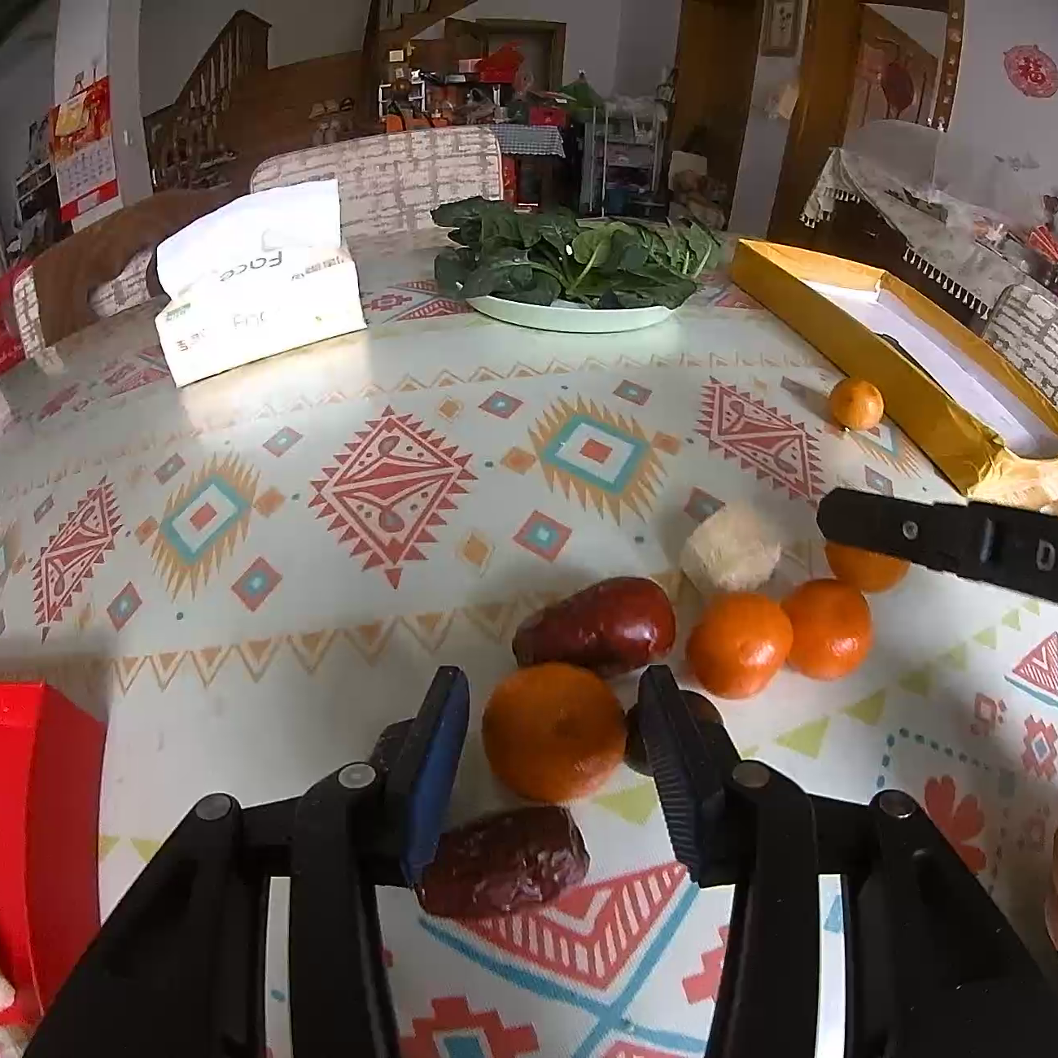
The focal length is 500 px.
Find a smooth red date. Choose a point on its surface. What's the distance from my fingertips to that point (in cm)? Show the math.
Where the fingertips would meet: pixel (553, 679), depth: about 13.1 cm
Smooth red date: pixel (597, 627), depth: about 13.6 cm
Ahead = object depth - fingertip depth = 13.6 - 13.1 = 0.5 cm
Right of the fingertips: about 1.2 cm
Down from the fingertips: about -1.3 cm
Straight-line distance = sqrt(ahead^2 + right^2 + down^2) = sqrt(0.5^2 + 1.2^2 + (-1.3)^2) = 1.8 cm
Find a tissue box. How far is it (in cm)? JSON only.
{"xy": [255, 285], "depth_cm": 23.7}
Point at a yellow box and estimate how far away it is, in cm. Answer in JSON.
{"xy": [907, 408], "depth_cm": 25.4}
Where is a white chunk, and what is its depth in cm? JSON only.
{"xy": [732, 544], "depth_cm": 15.2}
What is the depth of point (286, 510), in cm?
19.1
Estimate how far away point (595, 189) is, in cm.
306.2
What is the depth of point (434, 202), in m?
0.644
